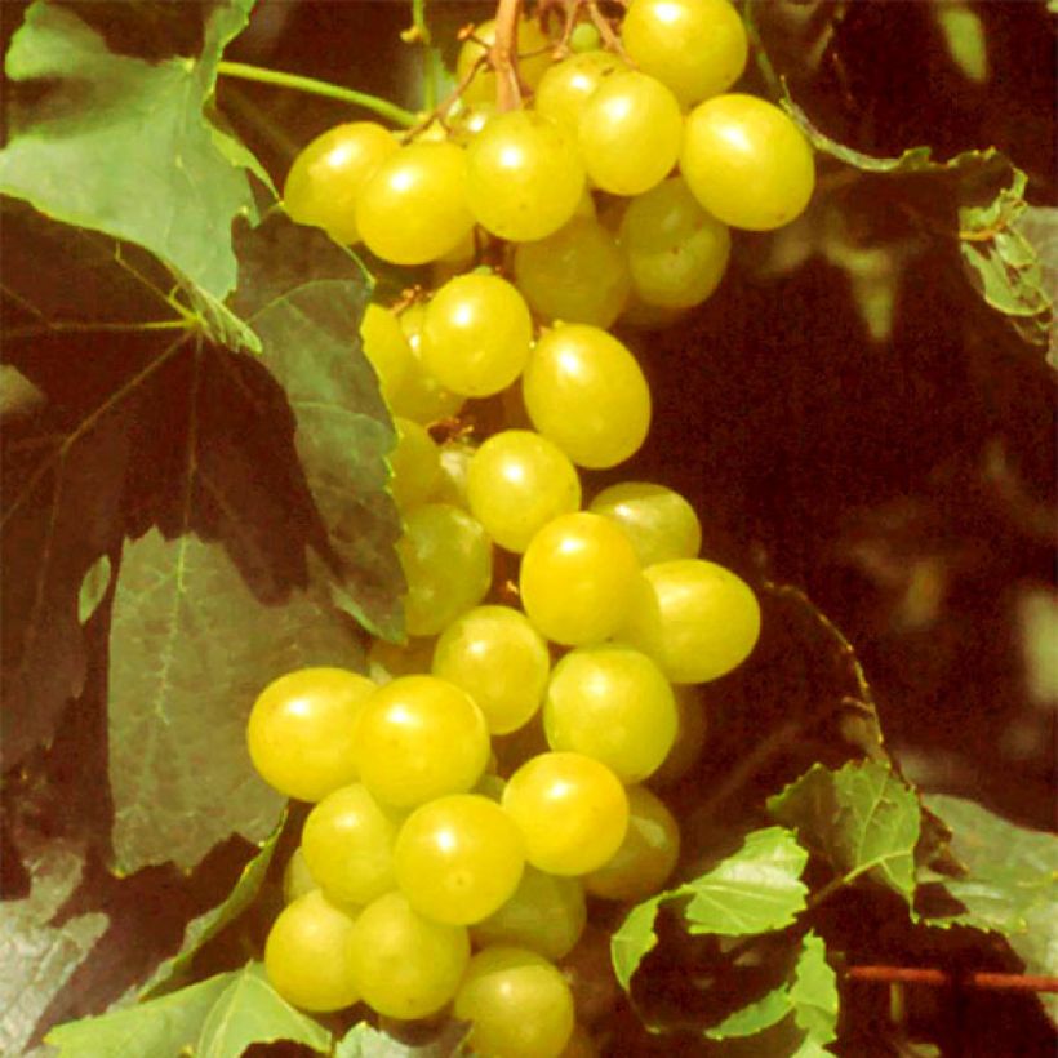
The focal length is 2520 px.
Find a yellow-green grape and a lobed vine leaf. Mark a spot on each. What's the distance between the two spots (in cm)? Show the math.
Yellow-green grape: pixel (587, 395), depth: about 39.4 cm
Lobed vine leaf: pixel (329, 401), depth: about 39.5 cm
Difference across the image: about 4.0 cm
Depth difference = 39.5 - 39.4 = 0.1 cm
Total distance = sqrt(difference across the image^2 + depth difference^2) = sqrt(4.0^2 + 0.1^2) = 4.0 cm
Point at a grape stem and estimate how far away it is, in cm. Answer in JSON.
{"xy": [320, 90], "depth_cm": 43.8}
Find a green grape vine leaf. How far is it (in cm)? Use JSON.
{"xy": [724, 899], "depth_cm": 39.3}
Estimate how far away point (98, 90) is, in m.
0.402
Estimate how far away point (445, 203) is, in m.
0.400
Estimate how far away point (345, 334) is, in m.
0.390
